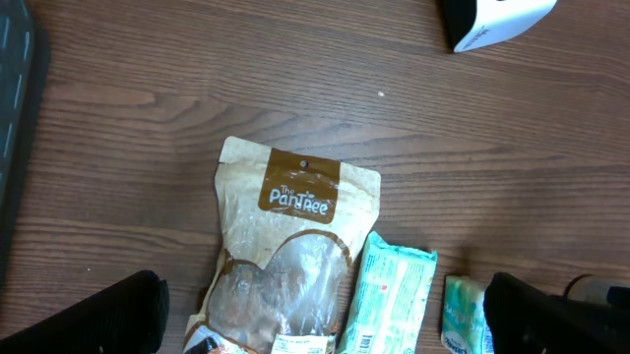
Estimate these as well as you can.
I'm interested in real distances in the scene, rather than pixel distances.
The distance of pixel (102, 234) from pixel (508, 58) is about 453 mm.
The distance between the lens and pixel (102, 234) is 286 mm.
Relative to the camera, pixel (299, 296) sits at a depth of 283 mm.
Pixel (508, 58) appears at a camera distance of 355 mm.
The distance from the camera to pixel (166, 161) comes out to 295 mm.
The distance from pixel (397, 269) to pixel (112, 266) is 262 mm.
Pixel (112, 266) sits 287 mm from the camera.
The range from the camera to pixel (213, 261) is 302 mm.
